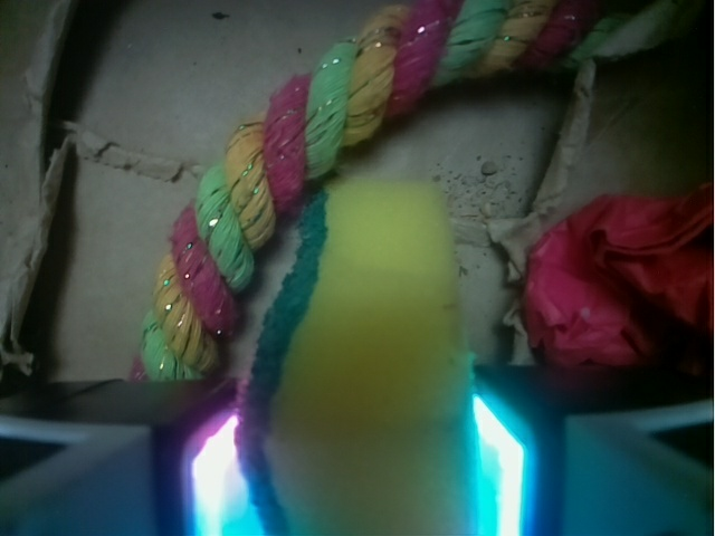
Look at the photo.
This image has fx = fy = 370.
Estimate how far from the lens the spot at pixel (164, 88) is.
I'd estimate 7.9 cm.
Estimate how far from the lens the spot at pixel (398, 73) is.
I'd estimate 6.7 cm.
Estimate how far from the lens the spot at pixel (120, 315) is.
I'd estimate 8.2 cm.
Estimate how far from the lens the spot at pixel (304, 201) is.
I'd estimate 7.8 cm.
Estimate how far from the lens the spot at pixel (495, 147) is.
I'd estimate 8.1 cm.
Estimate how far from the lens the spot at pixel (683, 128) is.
I'd estimate 7.6 cm.
